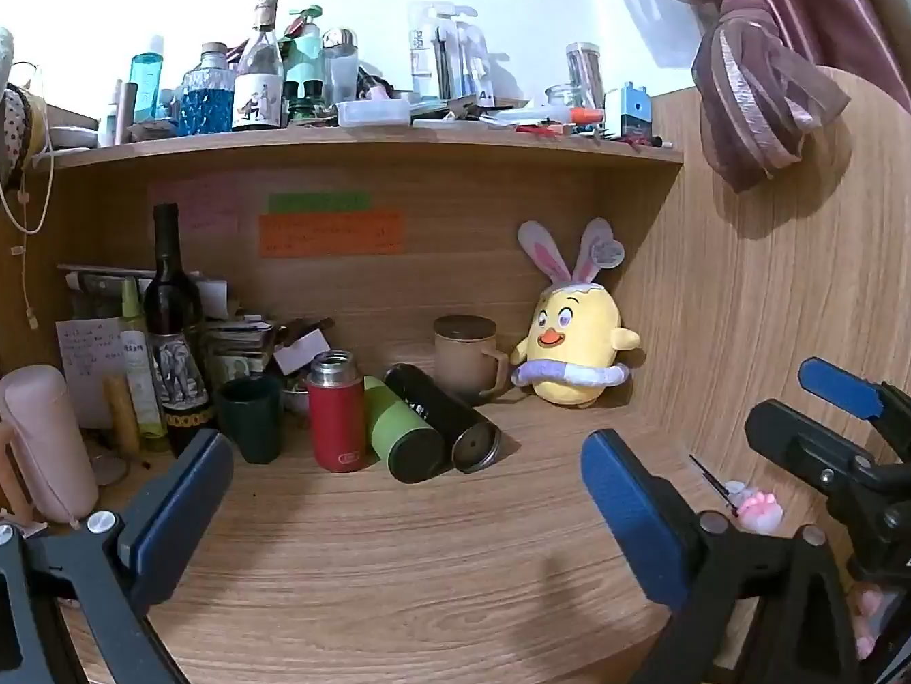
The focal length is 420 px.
Prompt: Moving the brown mug so it sits at the wine bottle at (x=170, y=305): farther from the camera, or closer to the camera?
1. closer
2. farther
Response: 1. closer

Prompt: What displacement of the yellow plush chick at (x=576, y=336), in camera-frame left/right, up/down and forward/back, would make it coincide with the brown mug at (x=470, y=369)?
1. 143 mm left; 47 mm up; 37 mm forward
2. 143 mm right; 47 mm up; 37 mm forward
3. 143 mm right; 47 mm down; 37 mm forward
4. 143 mm left; 47 mm down; 37 mm forward
Response: 4. 143 mm left; 47 mm down; 37 mm forward

Prompt: is the yellow plush chick left or right of the wine bottle in this picture?
1. right
2. left
Response: 1. right

Prompt: Which way, left or right, should the red flask be dragged across the image to reach the yellow plush chick?
1. right
2. left
Response: 1. right

Prompt: Is the red flask over 20 mm across?
1. Yes
2. No
Response: 1. Yes

Prompt: vertically in the picture, does the wine bottle go down or up to reach the red flask?
1. up
2. down
Response: 2. down

